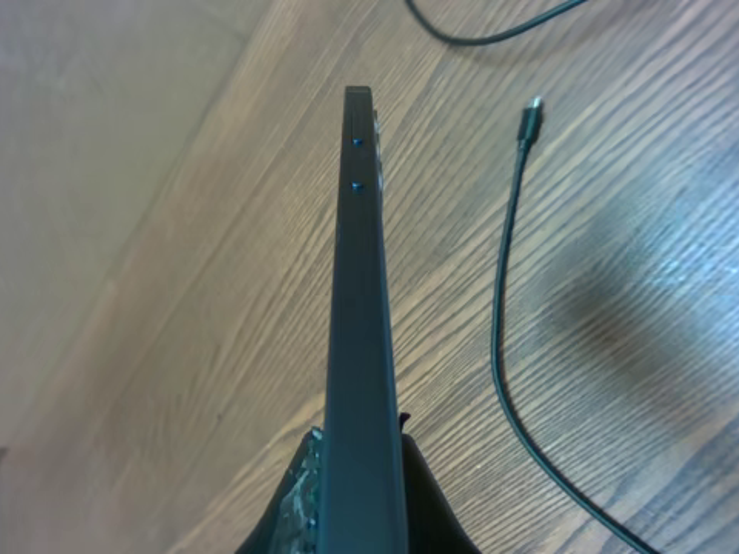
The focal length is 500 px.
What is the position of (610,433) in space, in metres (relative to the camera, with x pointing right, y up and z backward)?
(0.124, -0.080, -0.253)

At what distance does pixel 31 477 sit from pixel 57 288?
0.334 m

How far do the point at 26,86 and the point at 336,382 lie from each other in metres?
0.568

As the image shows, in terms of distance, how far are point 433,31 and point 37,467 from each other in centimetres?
83.7

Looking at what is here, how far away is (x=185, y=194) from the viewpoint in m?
0.590

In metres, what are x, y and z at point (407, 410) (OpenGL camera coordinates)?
(0.026, -0.090, -0.338)

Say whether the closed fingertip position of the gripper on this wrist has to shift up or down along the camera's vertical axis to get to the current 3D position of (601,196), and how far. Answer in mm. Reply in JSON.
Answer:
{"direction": "up", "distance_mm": 79}

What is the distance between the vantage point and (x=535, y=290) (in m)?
0.292

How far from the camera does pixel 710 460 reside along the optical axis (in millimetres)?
225

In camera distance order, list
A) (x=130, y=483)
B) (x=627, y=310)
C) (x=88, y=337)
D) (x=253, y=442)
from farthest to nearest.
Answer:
(x=88, y=337) > (x=130, y=483) > (x=253, y=442) > (x=627, y=310)

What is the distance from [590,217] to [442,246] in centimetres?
9.7

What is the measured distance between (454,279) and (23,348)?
68.6 cm

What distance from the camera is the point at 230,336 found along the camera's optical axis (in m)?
0.485

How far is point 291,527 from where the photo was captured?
6.0 cm

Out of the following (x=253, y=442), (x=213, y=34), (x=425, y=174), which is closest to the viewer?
(x=425, y=174)

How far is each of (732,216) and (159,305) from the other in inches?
21.80

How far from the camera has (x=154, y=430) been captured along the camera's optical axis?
0.552 metres

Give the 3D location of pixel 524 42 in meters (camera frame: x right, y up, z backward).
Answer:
(0.101, 0.153, -0.322)

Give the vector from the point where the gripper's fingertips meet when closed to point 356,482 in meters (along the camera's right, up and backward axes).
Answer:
(-0.003, 0.007, 0.028)

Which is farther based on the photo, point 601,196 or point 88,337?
point 88,337

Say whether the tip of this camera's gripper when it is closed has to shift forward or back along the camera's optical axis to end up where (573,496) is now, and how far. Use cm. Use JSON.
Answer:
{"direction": "forward", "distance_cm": 16.4}

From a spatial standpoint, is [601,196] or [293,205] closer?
[601,196]

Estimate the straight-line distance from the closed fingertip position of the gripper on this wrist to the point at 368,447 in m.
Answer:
0.026

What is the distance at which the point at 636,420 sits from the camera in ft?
0.810

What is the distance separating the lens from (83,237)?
0.638m

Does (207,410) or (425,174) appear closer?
(425,174)

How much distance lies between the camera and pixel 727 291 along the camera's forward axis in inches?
9.05
